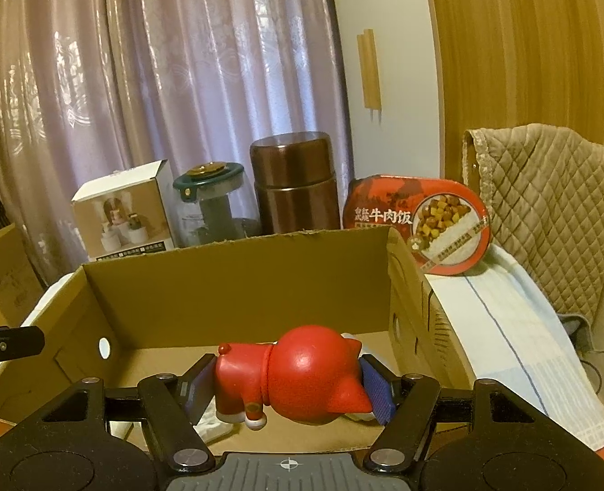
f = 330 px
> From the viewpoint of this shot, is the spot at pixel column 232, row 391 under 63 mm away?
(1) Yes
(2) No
2
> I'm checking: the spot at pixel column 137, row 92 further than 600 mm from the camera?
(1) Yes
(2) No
1
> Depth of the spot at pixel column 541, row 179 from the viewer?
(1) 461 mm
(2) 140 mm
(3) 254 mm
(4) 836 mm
1
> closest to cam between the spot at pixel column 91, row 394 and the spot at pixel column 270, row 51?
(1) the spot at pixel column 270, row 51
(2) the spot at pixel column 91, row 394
2
